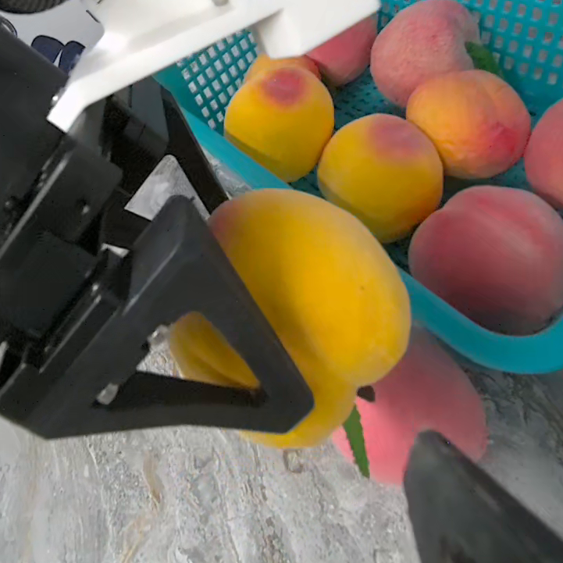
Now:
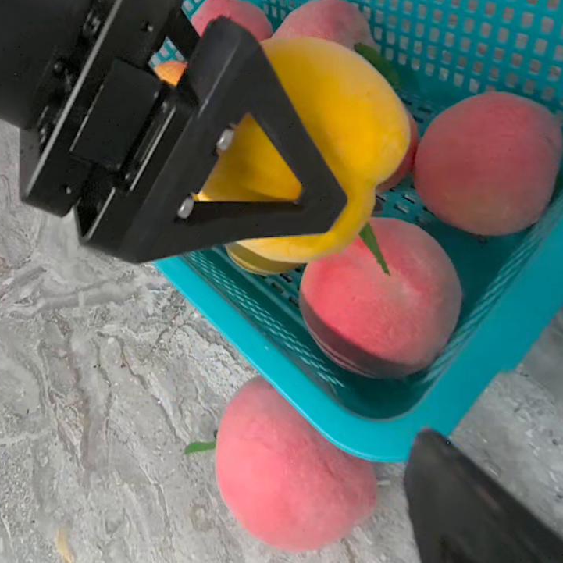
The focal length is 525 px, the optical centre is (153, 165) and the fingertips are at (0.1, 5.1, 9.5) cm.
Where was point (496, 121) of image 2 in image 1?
out of view
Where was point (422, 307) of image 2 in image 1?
[543, 261]
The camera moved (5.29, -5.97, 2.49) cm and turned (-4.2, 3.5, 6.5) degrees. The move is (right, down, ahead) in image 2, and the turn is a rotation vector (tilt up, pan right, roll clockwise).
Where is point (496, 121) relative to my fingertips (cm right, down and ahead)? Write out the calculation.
In image 1: out of view, so can't triangulate
Depth ≈ 27.7 cm
Right of the camera ≈ 18.2 cm
Down from the camera ≈ -2.2 cm
From the fingertips = (right, down, depth) − fingertips = (18.2, -2.2, 27.7) − (0.1, 5.1, 9.5) = (18.1, -7.3, 18.2) cm
Between the fingers? no
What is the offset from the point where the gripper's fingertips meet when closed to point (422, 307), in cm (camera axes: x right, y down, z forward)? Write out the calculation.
In image 1: (543, 261)
Lens distortion: small
With the camera's turn undone = (543, 261) rotated by (4.2, -3.5, -6.5) degrees = (498, 178)
Parallax in y = 178 − 307 = -129 px
Pixels from centre = 178 − 165 = 13 px
Depth = (focal length × move down − pixels from centre × move ahead) / parallax = (525 × (-5.97) − 13 × 2.49) / (-129) = (-3134.25 − 32.37) / (-129) = -3166.62 / (-129) = 24.5 cm
Right of the camera ≈ 12.6 cm
Down from the camera ≈ 6.2 cm
From the fingertips = (right, down, depth) − fingertips = (12.6, 6.2, 24.5) − (0.1, 5.1, 9.5) = (12.5, 1.1, 15.0) cm
Between the fingers? no
